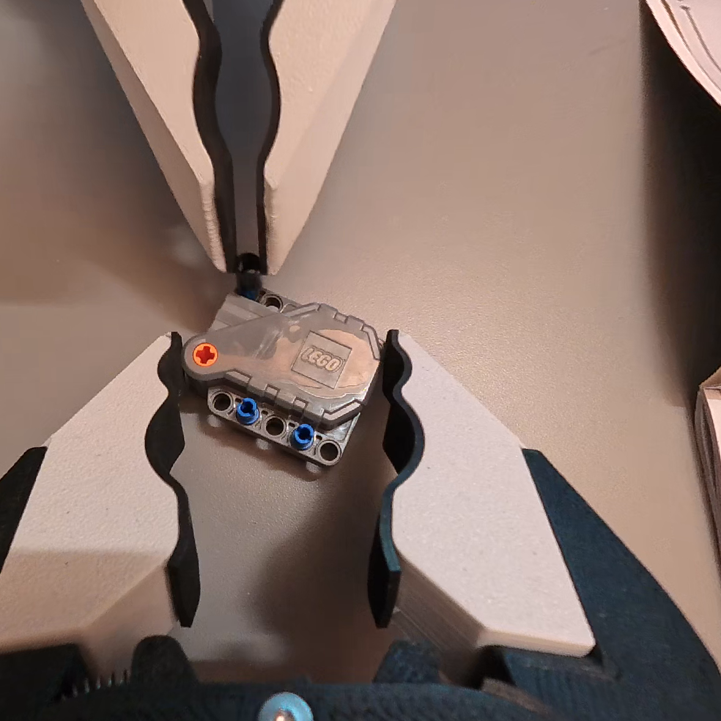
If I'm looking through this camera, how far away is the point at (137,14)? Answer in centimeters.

9.4 cm

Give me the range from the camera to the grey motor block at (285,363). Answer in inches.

5.0 in

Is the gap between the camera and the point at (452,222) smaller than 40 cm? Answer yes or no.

yes

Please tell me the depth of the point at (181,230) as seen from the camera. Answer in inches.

6.3 in

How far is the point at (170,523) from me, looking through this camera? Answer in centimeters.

7.1 cm

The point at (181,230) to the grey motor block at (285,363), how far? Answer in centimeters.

6.9 cm

